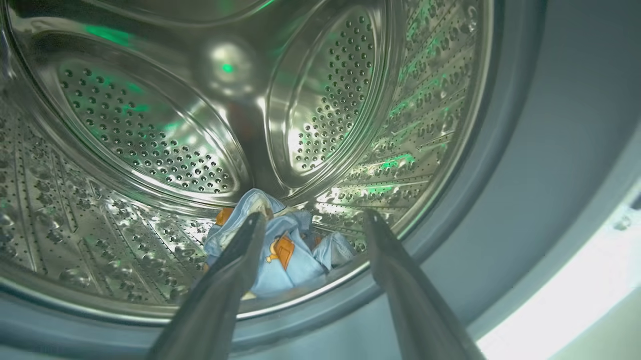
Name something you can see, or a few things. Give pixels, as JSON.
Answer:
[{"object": "steel drum", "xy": [150, 125]}, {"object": "light blue garment", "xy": [288, 255]}]

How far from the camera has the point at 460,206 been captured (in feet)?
0.467

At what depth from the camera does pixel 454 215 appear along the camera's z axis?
0.475ft

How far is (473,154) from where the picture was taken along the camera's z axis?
136 millimetres

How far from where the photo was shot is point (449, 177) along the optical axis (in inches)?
5.98

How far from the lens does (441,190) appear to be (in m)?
0.157
